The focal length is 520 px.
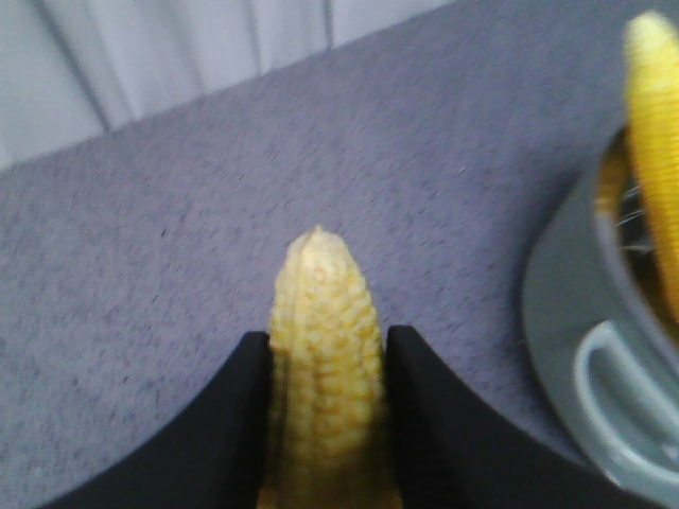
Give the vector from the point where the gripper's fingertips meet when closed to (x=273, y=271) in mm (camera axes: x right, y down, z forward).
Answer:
(-41, -1, 281)

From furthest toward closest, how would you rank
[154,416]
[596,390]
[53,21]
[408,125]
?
[408,125], [53,21], [154,416], [596,390]

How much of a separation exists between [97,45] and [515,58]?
1.251 ft

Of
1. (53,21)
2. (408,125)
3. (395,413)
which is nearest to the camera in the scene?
(395,413)

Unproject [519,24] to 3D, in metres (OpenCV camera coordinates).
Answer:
(0.202, -0.220, 0.557)

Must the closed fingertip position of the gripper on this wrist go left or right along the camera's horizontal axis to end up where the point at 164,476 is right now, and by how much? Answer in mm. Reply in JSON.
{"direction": "left", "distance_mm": 20}

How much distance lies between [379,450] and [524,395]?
10.98 inches

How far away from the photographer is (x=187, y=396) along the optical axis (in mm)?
352

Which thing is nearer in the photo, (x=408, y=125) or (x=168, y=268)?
(x=168, y=268)

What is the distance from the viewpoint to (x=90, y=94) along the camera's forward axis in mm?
457

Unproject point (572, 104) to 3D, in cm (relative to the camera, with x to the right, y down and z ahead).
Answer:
(22.3, -11.8, 48.4)

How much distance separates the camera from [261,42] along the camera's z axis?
49.5 cm

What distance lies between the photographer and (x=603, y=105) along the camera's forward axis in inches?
19.17

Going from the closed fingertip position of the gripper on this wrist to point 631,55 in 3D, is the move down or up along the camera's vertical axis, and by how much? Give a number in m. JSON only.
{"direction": "up", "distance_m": 0.116}

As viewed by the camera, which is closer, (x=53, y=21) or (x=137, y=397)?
(x=137, y=397)

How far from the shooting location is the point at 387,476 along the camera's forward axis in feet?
0.355

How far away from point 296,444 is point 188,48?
43.9 cm

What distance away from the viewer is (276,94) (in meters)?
0.503

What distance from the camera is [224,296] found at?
1.283ft

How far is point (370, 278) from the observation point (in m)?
0.398

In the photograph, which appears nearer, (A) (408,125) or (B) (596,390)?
(B) (596,390)

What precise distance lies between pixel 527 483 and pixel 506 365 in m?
0.320

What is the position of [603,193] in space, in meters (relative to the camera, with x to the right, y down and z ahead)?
(0.134, -0.020, 0.257)

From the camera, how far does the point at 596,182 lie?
0.262 m

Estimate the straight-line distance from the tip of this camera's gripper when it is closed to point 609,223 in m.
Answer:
0.190

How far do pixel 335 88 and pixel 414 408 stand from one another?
44.9 cm

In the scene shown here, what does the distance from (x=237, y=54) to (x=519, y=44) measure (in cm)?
28.3
